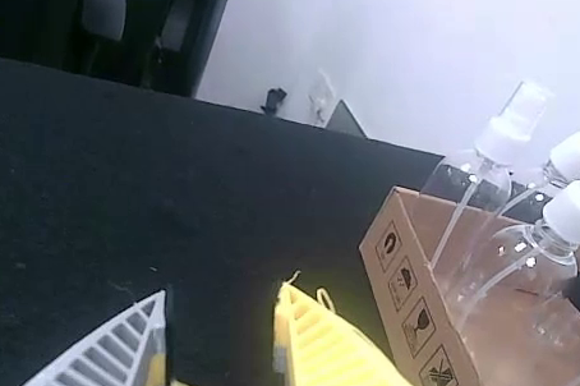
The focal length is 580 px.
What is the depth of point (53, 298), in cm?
26.5
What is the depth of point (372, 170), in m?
0.475
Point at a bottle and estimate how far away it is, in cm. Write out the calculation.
Location: (473, 178)
Opposite edges: (449, 156), (507, 199)
Span in the image = √((507 - 449)² + (199 - 156)²) = 72 px
Physical span ≈ 3.8 cm
Depth = focal length × physical span / span in the image = 580 × 3.8 / 72 = 30.6 cm
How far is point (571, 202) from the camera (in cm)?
24.1
